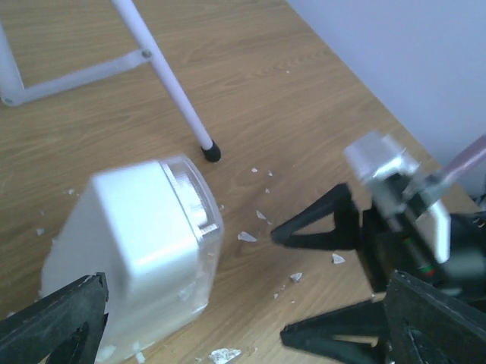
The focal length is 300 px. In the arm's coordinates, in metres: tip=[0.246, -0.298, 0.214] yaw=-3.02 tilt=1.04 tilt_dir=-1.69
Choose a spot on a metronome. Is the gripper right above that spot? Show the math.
Metronome: at (144, 235)
Spot straight below the gripper: (159, 337)
Offset right in the image ~ -0.033 m
Offset up in the image ~ 0.016 m
Image right, in the arm's axes = (cos(yaw), sin(yaw)) = (cos(-3.02), sin(-3.02)) = (-0.993, -0.121)
Image up, in the arm's axes = (-sin(yaw), cos(yaw)) = (0.121, -0.993)
Move = offset right * image right + offset up * image up = -0.033 * (-0.993, -0.121) + 0.016 * (0.121, -0.993) = (0.035, -0.012) m
Goal = tip + move = (0.246, -0.298) + (0.035, -0.012) = (0.281, -0.310) m
Length of the move = sqrt(0.035**2 + (-0.012)**2) = 0.037 m
Lined up (within 0.02 m)? 0.037 >= 0.02, so no
